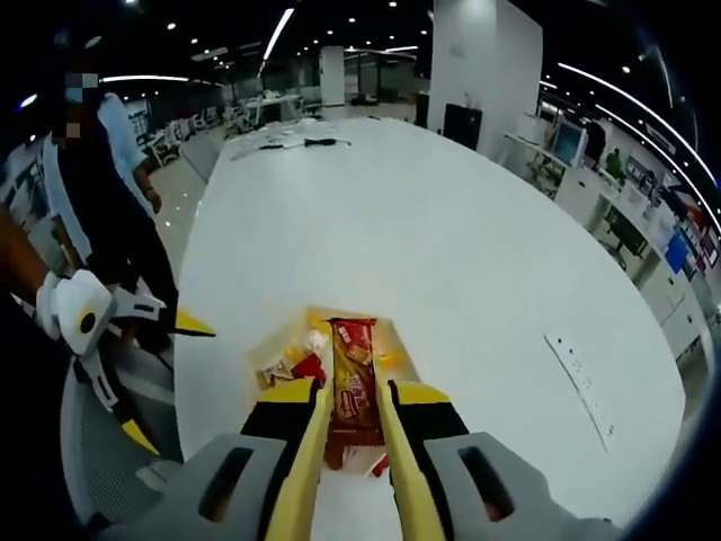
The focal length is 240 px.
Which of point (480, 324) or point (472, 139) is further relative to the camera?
point (472, 139)

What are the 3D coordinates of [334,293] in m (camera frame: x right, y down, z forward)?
(-0.035, 0.028, 0.372)

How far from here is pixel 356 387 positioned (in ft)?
0.39

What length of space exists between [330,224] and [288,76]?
583.0 cm

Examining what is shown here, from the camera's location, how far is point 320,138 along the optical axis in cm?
98.4

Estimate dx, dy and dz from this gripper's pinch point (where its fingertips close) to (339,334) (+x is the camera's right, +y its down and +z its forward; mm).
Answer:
(-22, -18, 19)

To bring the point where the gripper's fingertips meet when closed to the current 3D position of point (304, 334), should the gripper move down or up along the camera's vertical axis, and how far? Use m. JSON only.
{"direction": "down", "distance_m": 0.022}

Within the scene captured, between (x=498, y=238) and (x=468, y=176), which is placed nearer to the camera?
(x=498, y=238)

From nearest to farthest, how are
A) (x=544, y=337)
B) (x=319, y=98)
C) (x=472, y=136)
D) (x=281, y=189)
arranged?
(x=544, y=337), (x=281, y=189), (x=472, y=136), (x=319, y=98)

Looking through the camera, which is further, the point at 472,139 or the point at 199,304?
the point at 472,139

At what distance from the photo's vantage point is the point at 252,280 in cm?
39.0

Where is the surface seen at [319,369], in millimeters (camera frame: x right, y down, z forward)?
(-43, 110, 264)

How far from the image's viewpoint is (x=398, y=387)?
0.304ft

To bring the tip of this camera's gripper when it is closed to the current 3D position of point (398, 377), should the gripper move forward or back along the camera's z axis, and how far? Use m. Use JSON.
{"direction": "forward", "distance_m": 0.141}

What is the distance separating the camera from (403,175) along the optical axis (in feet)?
2.24

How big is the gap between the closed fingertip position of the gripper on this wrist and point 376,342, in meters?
0.17

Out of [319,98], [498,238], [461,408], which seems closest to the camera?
[461,408]

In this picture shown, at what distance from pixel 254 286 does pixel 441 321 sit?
1.009 ft

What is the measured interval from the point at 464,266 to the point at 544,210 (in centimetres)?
51.6

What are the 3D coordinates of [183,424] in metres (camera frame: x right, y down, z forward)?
(-0.236, 0.203, 0.212)

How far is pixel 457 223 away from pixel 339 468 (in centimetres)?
51.8

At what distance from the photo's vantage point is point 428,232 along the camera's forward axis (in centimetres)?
48.0

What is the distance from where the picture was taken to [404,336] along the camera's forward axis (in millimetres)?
319

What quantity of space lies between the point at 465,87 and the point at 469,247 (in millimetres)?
2628

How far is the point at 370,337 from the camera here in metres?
0.15

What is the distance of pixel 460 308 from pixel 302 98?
19.646 feet

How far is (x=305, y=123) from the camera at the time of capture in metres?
1.18
